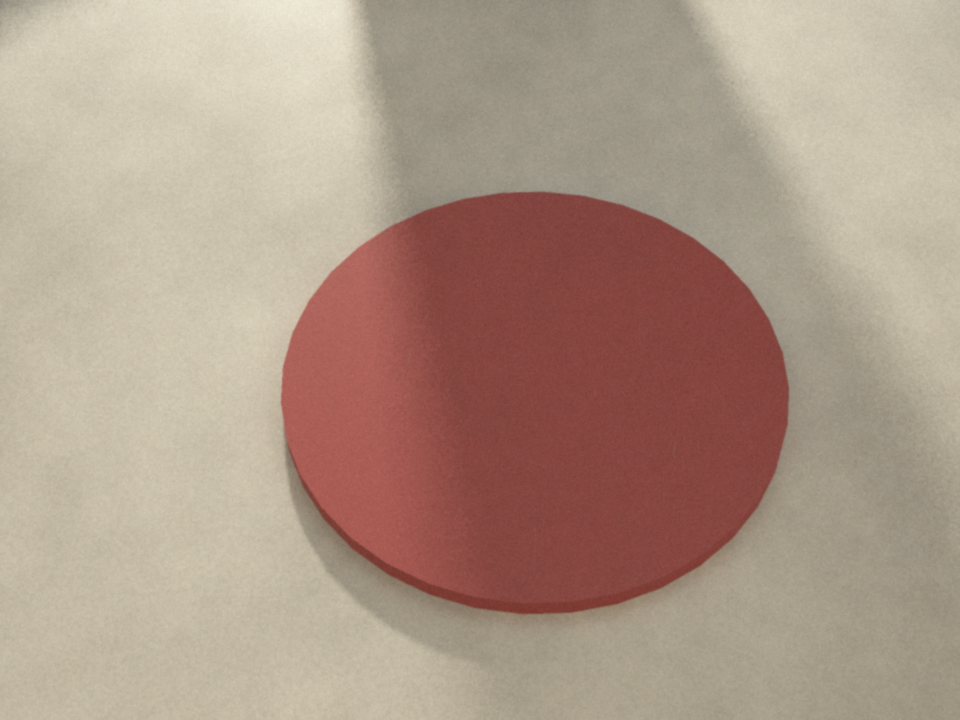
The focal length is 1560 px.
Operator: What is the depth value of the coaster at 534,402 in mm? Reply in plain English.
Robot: It's roughly 291 mm from the lens.
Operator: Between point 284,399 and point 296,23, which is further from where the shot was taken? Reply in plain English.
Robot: Probably point 296,23.
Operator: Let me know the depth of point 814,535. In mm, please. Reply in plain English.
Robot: 278 mm.
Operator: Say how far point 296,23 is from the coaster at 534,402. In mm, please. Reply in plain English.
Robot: That's roughly 122 mm.
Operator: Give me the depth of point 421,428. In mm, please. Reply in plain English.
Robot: It's roughly 288 mm from the lens.
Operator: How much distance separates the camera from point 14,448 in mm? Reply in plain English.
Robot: Approximately 291 mm.
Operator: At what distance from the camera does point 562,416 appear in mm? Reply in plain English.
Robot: Maybe 289 mm.
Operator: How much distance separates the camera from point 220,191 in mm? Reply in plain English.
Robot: 329 mm from the camera.
